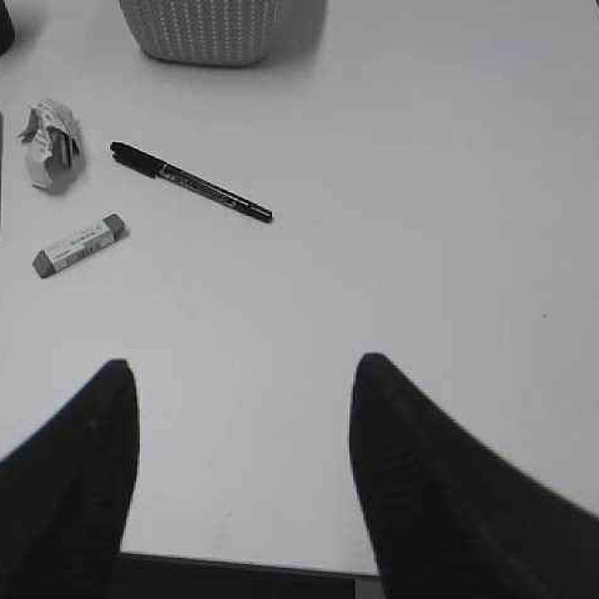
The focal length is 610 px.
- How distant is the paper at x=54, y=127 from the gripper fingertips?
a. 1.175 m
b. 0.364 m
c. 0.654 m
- b
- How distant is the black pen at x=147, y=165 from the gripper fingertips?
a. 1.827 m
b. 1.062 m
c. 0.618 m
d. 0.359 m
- d
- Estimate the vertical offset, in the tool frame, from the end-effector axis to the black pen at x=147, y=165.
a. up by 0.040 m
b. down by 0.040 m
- b
